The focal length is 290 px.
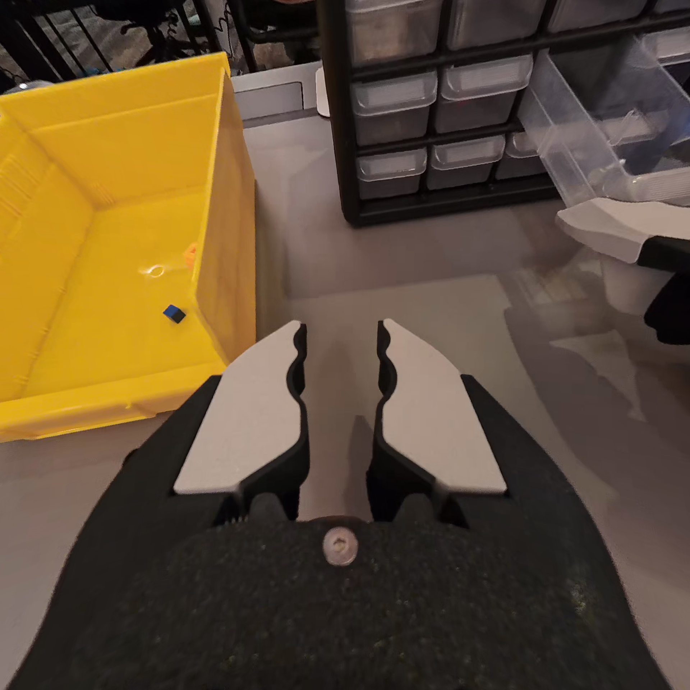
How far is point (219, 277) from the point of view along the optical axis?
0.155 metres

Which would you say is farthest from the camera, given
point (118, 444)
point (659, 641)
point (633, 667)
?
point (118, 444)

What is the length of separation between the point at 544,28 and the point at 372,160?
12.2 cm

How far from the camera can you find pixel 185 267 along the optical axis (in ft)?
0.906

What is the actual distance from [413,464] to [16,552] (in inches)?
10.25

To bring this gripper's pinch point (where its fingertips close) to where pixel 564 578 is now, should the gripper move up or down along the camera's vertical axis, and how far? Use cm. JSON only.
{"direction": "down", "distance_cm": 4.9}

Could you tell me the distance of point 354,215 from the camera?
0.850ft

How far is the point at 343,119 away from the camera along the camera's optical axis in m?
0.194

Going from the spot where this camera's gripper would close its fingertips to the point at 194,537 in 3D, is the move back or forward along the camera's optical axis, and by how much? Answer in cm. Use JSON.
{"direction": "back", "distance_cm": 9.0}

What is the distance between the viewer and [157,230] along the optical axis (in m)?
0.307

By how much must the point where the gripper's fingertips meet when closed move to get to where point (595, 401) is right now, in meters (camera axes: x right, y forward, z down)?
(0.158, 0.038, 0.045)

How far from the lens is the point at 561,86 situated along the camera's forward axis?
0.559 ft

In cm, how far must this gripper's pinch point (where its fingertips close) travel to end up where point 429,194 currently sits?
18.9

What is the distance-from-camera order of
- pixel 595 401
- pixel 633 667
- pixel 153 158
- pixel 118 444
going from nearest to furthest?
pixel 633 667 < pixel 595 401 < pixel 118 444 < pixel 153 158

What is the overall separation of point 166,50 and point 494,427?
3.265m

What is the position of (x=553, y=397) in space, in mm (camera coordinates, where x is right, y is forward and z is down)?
(133, 185, 33)

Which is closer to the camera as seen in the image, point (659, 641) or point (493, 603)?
point (493, 603)

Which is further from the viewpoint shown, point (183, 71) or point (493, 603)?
point (183, 71)

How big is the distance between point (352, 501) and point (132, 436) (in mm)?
159

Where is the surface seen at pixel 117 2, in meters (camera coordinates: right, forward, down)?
(-1.311, 1.667, -1.973)

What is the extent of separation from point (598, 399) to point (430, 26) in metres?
0.246

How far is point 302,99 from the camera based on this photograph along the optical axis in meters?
0.422

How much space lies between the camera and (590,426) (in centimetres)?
17.5

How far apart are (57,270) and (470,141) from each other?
1.265 feet

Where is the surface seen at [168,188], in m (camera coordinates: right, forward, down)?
(-0.202, 0.331, -0.179)

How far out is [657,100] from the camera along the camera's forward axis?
16.8cm
